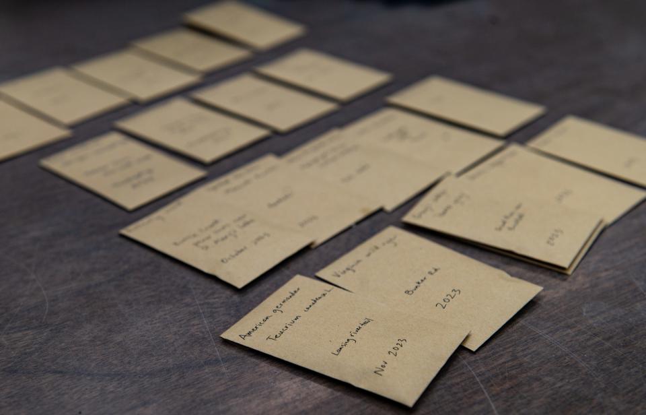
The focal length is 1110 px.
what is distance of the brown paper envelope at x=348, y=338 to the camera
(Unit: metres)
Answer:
about 0.528 metres
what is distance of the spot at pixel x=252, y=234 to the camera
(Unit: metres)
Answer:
about 0.610 metres
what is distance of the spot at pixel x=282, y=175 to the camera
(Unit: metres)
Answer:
about 0.676 metres
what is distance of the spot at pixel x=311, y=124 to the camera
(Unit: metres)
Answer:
about 0.756 metres
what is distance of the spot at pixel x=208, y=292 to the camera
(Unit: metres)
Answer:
about 0.571 metres
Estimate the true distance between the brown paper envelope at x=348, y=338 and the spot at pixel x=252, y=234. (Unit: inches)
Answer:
about 4.2 inches
